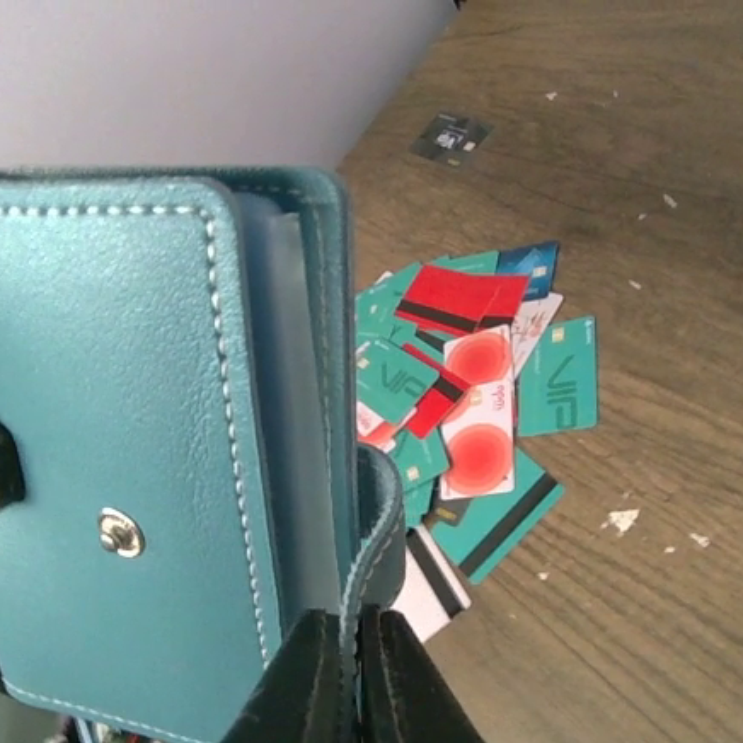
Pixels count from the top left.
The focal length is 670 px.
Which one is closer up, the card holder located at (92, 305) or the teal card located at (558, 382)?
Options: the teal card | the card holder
the card holder
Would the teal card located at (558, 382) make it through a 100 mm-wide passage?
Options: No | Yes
Yes
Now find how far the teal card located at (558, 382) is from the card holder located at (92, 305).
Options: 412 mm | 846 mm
412 mm
